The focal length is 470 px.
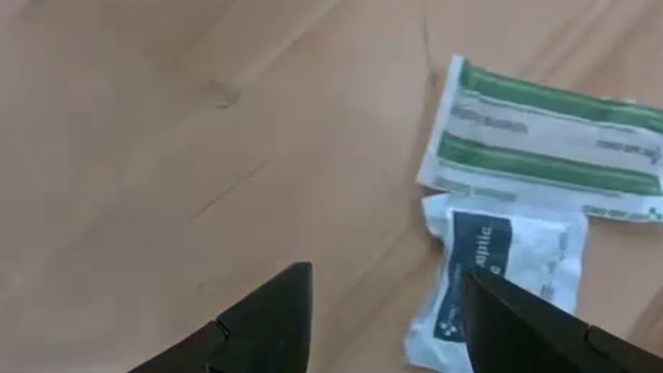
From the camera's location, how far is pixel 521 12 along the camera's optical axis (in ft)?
0.450

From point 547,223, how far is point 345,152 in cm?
6.6

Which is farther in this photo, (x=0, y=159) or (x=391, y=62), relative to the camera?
(x=391, y=62)

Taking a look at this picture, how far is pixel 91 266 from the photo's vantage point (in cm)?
11.1

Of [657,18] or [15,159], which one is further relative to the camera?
[657,18]

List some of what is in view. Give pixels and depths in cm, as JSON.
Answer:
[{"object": "small white squarish packet", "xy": [537, 250], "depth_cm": 13.8}, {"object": "pale green-striped strip packet", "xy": [552, 146], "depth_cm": 13.9}]

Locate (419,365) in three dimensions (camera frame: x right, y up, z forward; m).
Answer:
(0.025, -0.051, 0.130)

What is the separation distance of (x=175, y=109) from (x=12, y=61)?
3.6 cm

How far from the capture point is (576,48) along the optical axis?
141 mm

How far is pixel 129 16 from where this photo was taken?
11.3 cm

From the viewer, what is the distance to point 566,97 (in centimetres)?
14.1

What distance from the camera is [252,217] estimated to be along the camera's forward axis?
120 mm

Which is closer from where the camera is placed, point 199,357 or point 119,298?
point 199,357

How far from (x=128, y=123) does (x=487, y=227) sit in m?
0.099

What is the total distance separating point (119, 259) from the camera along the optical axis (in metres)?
0.113

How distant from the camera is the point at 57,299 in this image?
11.0 cm

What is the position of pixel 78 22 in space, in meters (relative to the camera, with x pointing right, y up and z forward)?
(-0.058, 0.037, 0.111)

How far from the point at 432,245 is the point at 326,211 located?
0.032m
